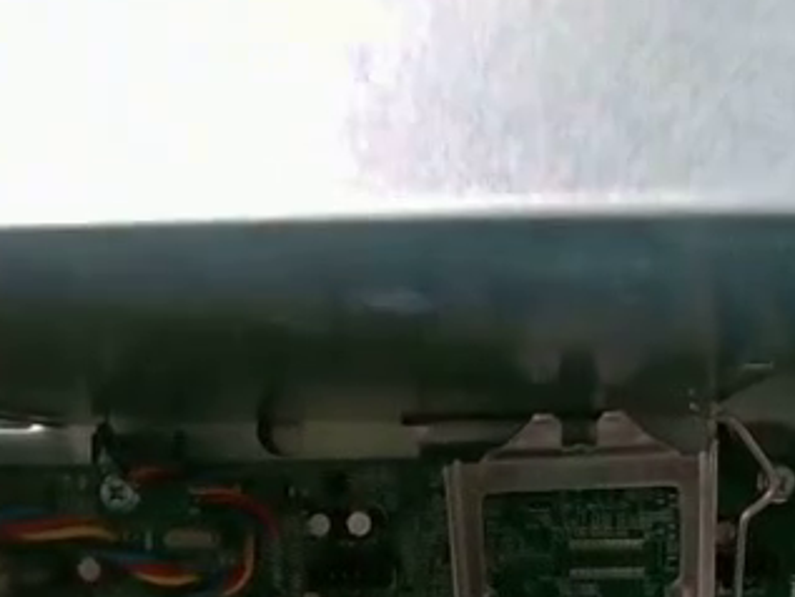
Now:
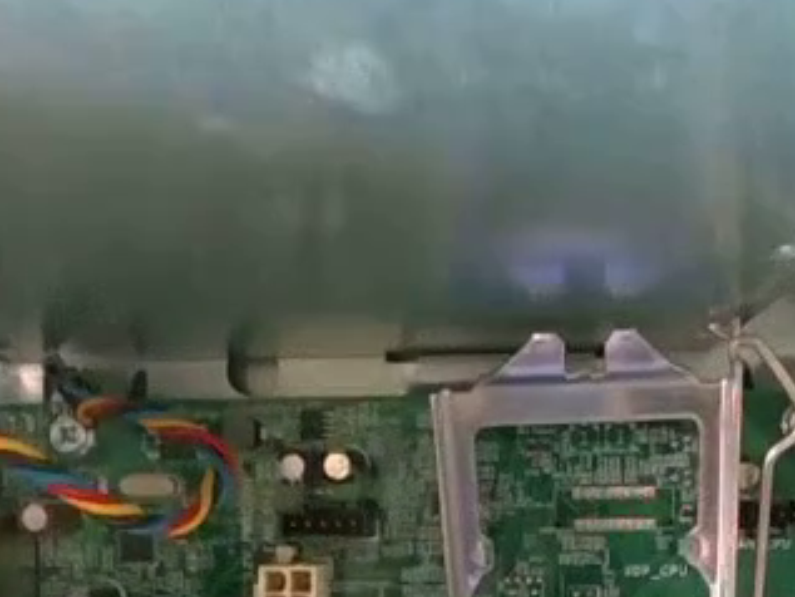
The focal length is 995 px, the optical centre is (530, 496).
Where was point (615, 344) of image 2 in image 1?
[605, 425]
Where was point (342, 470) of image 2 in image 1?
[363, 527]
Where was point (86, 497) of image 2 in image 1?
[150, 572]
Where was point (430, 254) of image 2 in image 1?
[446, 371]
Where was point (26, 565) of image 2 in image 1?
out of view
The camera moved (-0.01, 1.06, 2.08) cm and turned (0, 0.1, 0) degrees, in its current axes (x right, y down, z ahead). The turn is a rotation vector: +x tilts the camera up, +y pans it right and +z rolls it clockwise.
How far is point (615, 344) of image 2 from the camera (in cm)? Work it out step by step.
Same point in image 1: (605, 425)
Lens distortion: small
With the camera's turn undone = (605, 425) rotated by (0, -0.1, 0) degrees = (603, 425)
Disparity in y = 425 - 344 = 81 px
Pixels from centre = 425 - 496 = -71 px
Depth = (focal length * move down - pixels from centre * move ahead) / disparity = (995 * 1.06 - (-71) * 2.08) / 81 = (1054.7 - (-147.68)) / 81 = 1202.38 / 81 = 14.8 cm
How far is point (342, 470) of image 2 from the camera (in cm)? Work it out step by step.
Same point in image 1: (363, 527)
Lens distortion: small
With the camera's turn undone = (363, 527) rotated by (0, -0.1, 0) degrees = (361, 527)
Disparity in y = 527 - 470 = 57 px
Pixels from centre = 527 - 496 = 31 px
Depth = (focal length * move down - pixels from centre * move ahead) / disparity = (995 * 1.06 - 31 * 2.08) / 57 = (1054.7 - 64.48) / 57 = 990.22 / 57 = 17.4 cm
